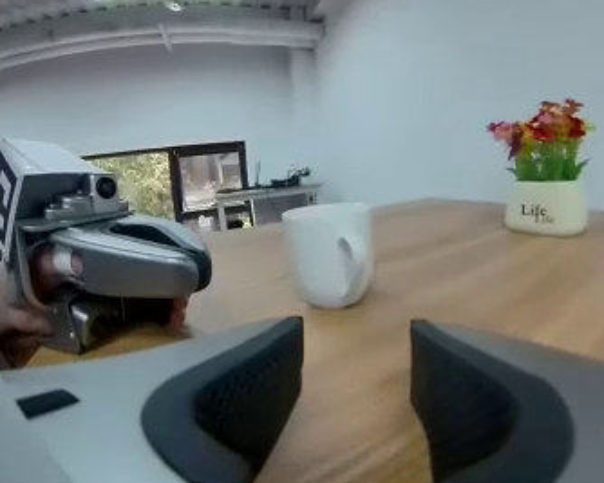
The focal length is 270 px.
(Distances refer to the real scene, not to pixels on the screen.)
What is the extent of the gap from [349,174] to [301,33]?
168.6cm

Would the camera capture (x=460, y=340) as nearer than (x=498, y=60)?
Yes

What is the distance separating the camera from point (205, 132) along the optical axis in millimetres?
3055

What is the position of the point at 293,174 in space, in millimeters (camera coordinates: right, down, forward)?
(-86, -629, 2544)

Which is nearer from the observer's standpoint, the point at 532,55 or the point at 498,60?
the point at 532,55

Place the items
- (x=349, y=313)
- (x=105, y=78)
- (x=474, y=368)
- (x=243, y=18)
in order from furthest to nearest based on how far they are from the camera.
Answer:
1. (x=105, y=78)
2. (x=243, y=18)
3. (x=349, y=313)
4. (x=474, y=368)

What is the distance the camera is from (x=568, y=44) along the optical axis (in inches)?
19.82

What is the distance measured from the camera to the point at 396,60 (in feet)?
4.655

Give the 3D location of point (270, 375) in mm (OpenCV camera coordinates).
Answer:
(-11, 45, 91)

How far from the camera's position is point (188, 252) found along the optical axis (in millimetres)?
167

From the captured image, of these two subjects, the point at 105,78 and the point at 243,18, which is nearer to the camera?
the point at 243,18

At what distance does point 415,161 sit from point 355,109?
2.888 ft

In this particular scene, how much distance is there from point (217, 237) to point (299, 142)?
9.139 ft

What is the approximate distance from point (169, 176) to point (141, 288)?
3.508 meters

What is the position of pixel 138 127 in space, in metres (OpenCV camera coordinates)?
(-1.973, -1.248, 2.872)

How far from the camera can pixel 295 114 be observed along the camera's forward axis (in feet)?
9.928

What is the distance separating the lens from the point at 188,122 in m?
2.981

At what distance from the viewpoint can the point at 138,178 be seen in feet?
10.296

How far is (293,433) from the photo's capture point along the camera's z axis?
12.2 cm

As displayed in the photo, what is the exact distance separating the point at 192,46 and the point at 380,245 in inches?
141.08

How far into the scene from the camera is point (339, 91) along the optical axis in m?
2.282

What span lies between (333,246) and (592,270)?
0.841ft

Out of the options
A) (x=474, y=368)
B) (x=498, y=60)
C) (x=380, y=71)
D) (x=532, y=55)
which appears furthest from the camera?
(x=380, y=71)
